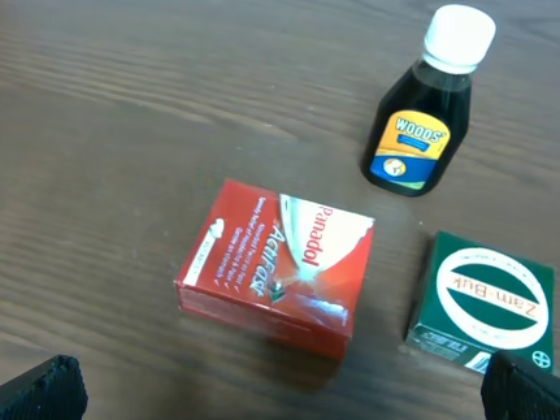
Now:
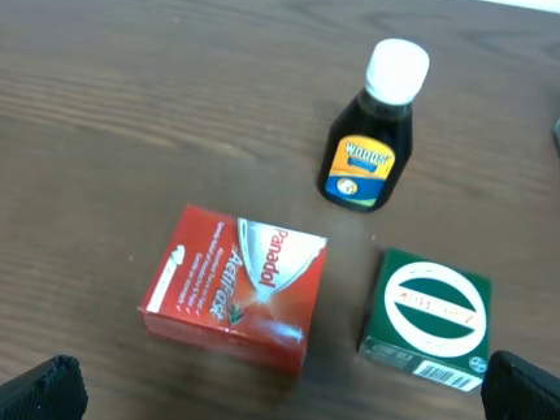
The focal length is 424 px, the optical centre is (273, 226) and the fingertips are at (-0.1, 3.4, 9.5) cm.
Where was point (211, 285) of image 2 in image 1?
[252, 260]
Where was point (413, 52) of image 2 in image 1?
[479, 18]
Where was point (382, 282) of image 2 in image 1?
[433, 267]
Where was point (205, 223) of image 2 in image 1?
[246, 197]
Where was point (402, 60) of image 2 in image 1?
[466, 25]
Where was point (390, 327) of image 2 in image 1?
[443, 313]
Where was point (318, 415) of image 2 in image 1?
[362, 405]
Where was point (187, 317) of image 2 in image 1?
[226, 292]
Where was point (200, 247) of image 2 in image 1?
[240, 222]
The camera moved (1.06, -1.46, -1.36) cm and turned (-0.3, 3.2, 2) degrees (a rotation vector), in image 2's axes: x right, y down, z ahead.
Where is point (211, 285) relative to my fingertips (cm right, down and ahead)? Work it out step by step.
In image 1: (252, 260)
Lens distortion: small
With the camera's turn undone = (252, 260) rotated by (0.3, -3.2, -2) degrees = (229, 259)
Disparity in y = 259 − 285 = -26 px
Pixels from centre = 259 − 226 = 33 px
Depth = (focal length × move down − pixels from centre × move ahead) / disparity = (424 × (-1.46) − 33 × (-1.36)) / (-26) = (-619.04 − (-44.88)) / (-26) = -574.16 / (-26) = 22.1 cm
Right of the camera = (x − centre x) × depth / focal length = (211 − 273) × 22.1 / 424 = -3.2 cm
Down from the camera = (y − centre y) × depth / focal length = (285 − 226) × 22.1 / 424 = 3.1 cm
Offset = (right, down, depth) − fingertips = (-3.2, 3.1, 22.1) − (-0.1, 3.4, 9.5) = (-3.1, -0.3, 12.6) cm
Would closing now pinch that exact spot? no
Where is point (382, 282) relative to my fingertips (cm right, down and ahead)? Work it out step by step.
In image 1: (433, 267)
Lens distortion: small
With the camera's turn undone = (433, 267) rotated by (0.3, -3.2, -2) degrees = (408, 259)
Disparity in x = 408 − 382 = 26 px
Pixels from centre = 408 − 273 = 135 px
Depth = (focal length × move right − pixels from centre × move ahead) / disparity = (424 × 1.06 − 135 × (-1.36)) / 26 = (449.44 − (-183.6)) / 26 = 633.04 / 26 = 24.3 cm
Right of the camera = (x − centre x) × depth / focal length = (382 − 273) × 24.3 / 424 = 6.2 cm
Down from the camera = (y − centre y) × depth / focal length = (282 − 226) × 24.3 / 424 = 3.2 cm
Offset = (right, down, depth) − fingertips = (6.2, 3.2, 24.3) − (-0.1, 3.4, 9.5) = (6.3, -0.2, 14.8) cm
Would closing now pinch that exact spot? no
